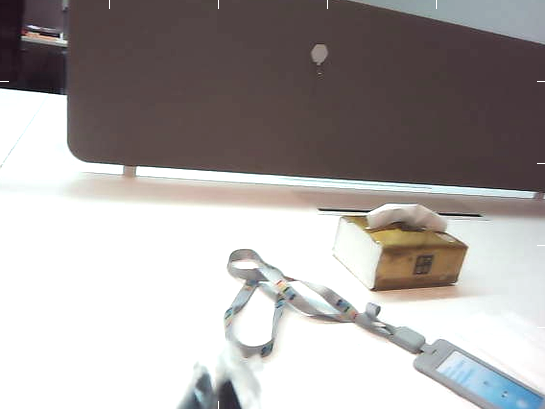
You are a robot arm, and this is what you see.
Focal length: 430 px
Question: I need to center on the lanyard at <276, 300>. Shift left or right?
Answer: Right

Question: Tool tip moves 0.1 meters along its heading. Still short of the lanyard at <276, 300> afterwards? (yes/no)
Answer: Yes

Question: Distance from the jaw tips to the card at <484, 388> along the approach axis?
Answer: Approx. 0.206 meters

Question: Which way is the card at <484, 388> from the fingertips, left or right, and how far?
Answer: Right by 0.211 meters

